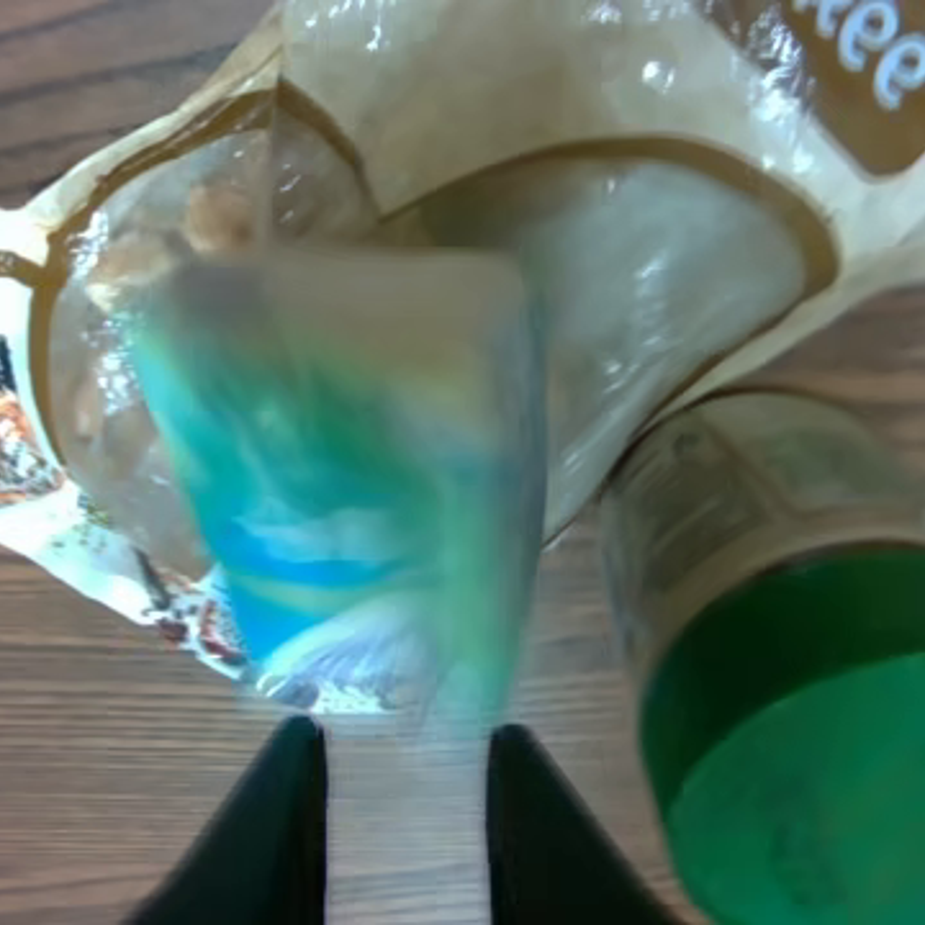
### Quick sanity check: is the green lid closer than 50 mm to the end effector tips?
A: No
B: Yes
A: No

